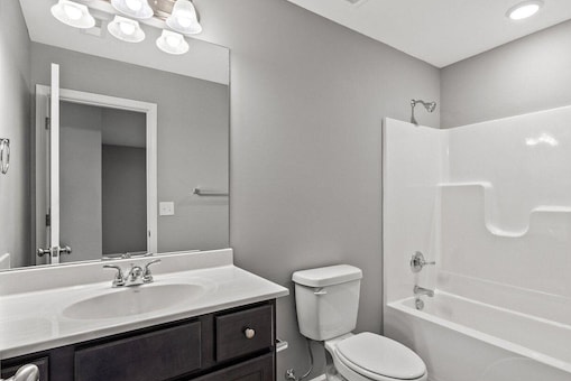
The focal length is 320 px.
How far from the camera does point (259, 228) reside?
1835mm

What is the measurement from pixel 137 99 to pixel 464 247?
2.54 metres

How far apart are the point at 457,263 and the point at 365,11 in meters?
2.04

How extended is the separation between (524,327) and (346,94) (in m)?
2.00

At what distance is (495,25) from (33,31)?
2.64 m

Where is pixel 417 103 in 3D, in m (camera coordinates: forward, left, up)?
(2.68, -1.11, 0.72)

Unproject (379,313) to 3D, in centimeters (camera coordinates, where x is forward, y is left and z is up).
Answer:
(235, -71, -92)

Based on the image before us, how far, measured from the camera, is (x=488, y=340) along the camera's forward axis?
1774mm

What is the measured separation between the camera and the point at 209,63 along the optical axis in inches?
67.8

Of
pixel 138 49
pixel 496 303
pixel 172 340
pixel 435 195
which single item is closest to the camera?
pixel 172 340

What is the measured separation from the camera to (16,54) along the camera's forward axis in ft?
4.21

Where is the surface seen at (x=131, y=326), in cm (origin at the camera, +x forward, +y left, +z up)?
(96, 46, -41)

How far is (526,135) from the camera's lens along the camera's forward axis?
2.26 metres

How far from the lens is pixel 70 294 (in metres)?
1.25

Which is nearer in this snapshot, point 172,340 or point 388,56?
point 172,340

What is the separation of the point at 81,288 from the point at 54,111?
73cm

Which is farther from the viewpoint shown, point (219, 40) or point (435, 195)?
point (435, 195)

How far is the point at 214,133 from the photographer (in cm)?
172

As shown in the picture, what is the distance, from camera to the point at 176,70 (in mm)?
1655

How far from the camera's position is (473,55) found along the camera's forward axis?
8.66 feet

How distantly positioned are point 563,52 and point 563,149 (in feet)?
2.19

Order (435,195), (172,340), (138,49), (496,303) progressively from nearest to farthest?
(172,340) < (138,49) < (496,303) < (435,195)
